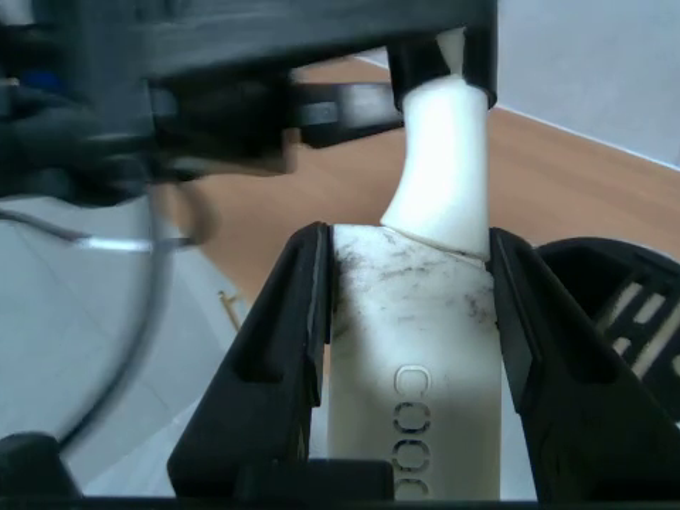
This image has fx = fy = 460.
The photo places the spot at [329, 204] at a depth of 77.7 cm.
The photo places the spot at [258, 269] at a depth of 68.0 cm.
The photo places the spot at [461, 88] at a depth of 13.7 cm.
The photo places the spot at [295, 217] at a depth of 76.0 cm.
